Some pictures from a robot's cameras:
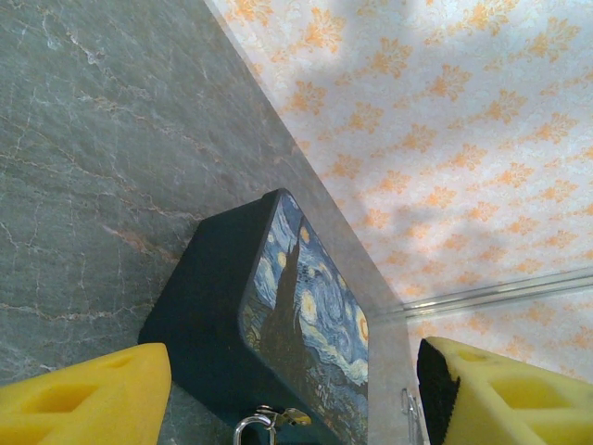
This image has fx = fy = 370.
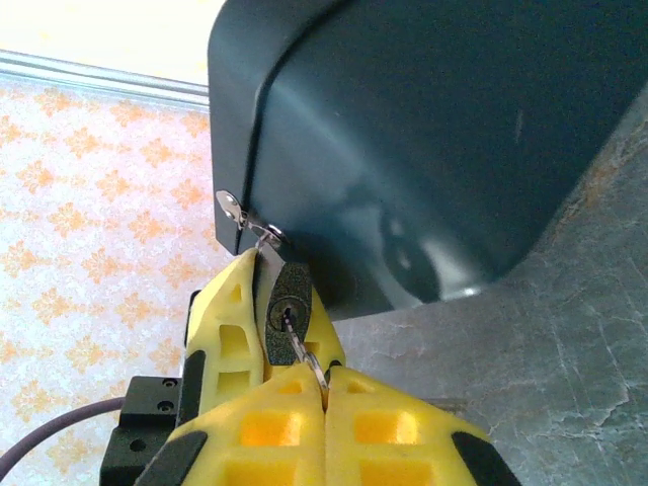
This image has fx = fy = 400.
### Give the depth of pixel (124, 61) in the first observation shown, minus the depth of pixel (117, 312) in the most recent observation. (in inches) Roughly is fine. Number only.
-15

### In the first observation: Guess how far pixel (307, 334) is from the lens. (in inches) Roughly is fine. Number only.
9

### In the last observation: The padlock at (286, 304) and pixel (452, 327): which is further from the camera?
pixel (452, 327)

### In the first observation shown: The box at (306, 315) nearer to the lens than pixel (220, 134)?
yes

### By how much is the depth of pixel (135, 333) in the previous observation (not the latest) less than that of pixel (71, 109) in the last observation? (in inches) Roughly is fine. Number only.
19

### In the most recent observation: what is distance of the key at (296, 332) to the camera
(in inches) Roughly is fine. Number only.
5

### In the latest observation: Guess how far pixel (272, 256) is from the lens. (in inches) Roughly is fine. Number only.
5

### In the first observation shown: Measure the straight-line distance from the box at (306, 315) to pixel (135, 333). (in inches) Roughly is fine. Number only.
4

